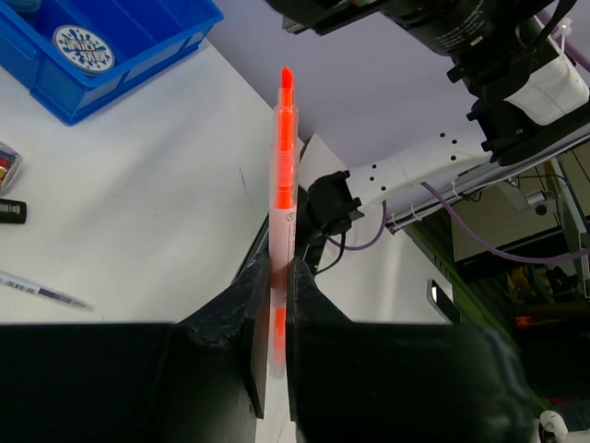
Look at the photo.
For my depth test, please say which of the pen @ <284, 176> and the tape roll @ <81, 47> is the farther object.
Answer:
tape roll
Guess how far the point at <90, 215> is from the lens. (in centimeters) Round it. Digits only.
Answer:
41
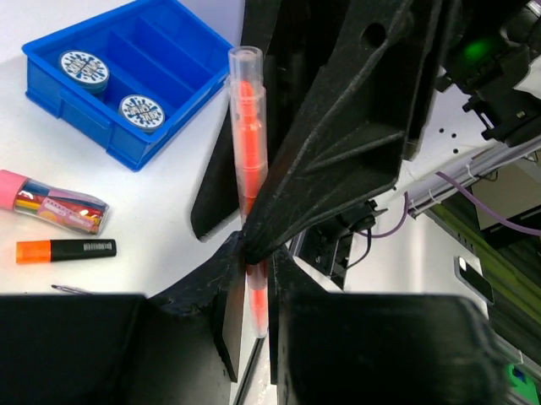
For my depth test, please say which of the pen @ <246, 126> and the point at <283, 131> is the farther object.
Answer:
point at <283, 131>
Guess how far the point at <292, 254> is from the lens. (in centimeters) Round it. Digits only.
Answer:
60
